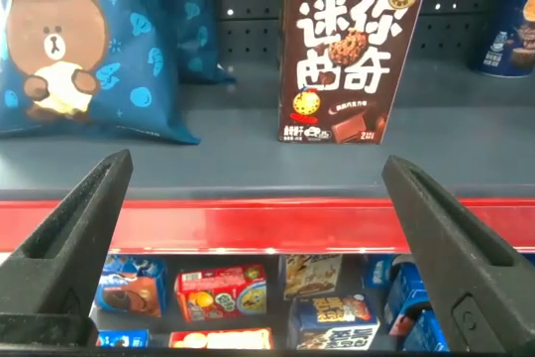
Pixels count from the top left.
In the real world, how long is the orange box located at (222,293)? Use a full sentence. At full length, the orange box located at (222,293) measures close to 16.1 cm.
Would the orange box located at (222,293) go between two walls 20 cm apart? yes
